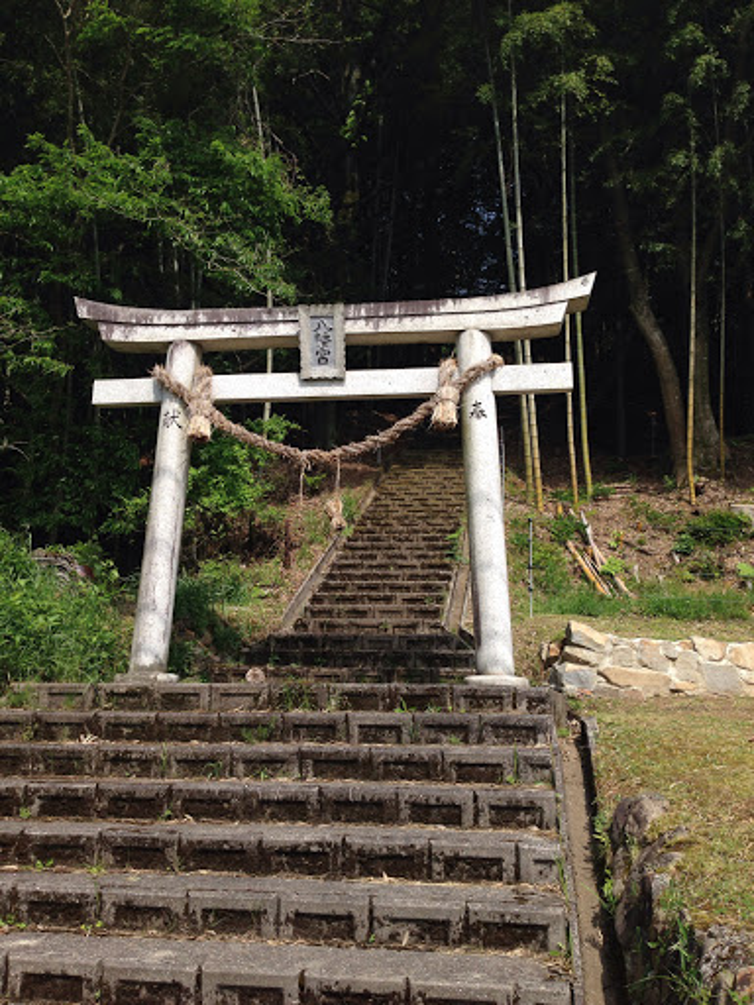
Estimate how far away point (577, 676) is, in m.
7.15
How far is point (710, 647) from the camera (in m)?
7.49
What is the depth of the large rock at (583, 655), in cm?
726.6
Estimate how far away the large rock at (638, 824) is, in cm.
391.0
